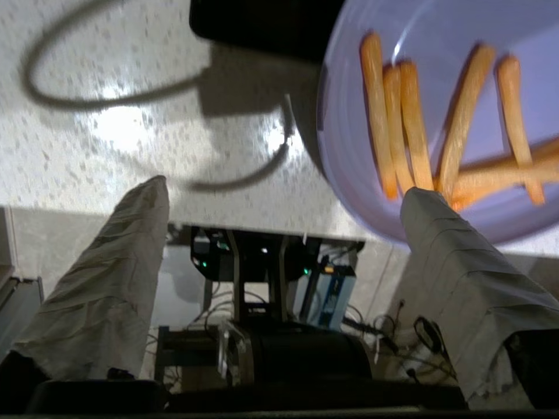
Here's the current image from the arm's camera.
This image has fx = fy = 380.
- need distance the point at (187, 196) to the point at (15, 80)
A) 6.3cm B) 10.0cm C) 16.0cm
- B
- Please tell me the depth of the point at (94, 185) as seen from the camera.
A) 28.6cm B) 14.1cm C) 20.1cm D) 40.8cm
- C
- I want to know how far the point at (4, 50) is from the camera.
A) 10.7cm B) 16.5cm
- B
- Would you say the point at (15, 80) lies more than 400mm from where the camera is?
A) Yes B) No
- B
